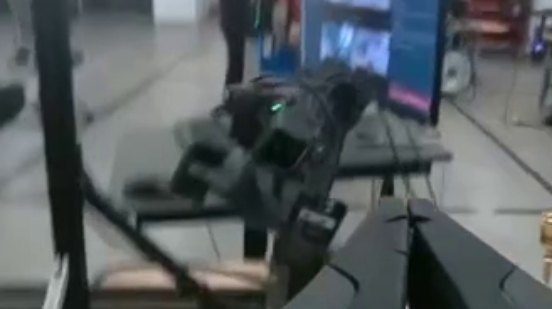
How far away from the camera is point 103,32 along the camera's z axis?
5.639m

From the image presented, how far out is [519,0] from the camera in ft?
17.650

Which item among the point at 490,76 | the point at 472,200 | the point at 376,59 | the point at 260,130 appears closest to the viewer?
the point at 260,130

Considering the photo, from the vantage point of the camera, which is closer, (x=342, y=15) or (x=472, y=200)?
(x=342, y=15)

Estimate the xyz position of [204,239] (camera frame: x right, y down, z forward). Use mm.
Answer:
(-143, 175, 1176)

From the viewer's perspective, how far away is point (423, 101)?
1088mm

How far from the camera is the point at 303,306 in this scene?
0.065 meters

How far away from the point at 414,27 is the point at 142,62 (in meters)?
4.811

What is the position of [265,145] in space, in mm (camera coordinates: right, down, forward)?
(-10, -11, 597)

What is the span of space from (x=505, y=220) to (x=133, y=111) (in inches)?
115.69

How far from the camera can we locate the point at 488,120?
5239 mm

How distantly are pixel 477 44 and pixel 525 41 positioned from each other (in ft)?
1.707

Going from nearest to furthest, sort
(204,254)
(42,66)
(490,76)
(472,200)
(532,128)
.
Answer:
(42,66) → (204,254) → (472,200) → (532,128) → (490,76)

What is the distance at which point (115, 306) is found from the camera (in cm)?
93.2

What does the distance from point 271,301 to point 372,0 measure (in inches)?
28.02

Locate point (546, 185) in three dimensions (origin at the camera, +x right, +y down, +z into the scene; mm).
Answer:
(1959, 231, 3735)

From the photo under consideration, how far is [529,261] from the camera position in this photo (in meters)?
2.818

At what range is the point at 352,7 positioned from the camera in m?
1.321

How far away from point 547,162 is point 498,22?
6.436 ft

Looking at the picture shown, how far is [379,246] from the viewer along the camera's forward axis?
8.0 centimetres

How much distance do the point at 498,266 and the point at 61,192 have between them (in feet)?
2.799
